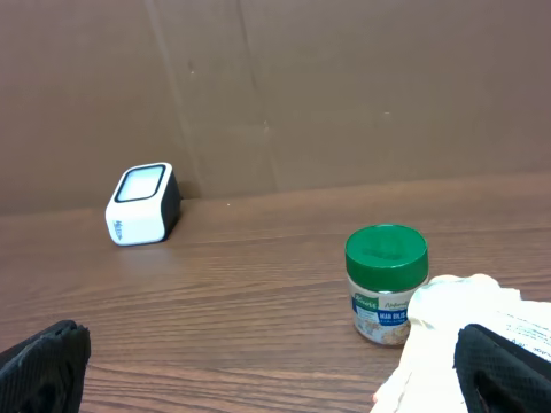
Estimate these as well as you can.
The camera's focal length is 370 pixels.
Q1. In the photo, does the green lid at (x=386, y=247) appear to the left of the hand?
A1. no

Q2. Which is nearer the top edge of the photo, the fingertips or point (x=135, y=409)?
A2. The fingertips are nearer the top of the photo than point (x=135, y=409).

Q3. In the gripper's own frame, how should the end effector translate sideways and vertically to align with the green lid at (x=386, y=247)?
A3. Go 8.6 cm to the right and 8.6 cm down.

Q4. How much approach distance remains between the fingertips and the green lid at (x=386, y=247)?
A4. It's 19.0 cm.

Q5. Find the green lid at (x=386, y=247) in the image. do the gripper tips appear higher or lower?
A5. In the image, the gripper tips appear lower than the green lid at (x=386, y=247).

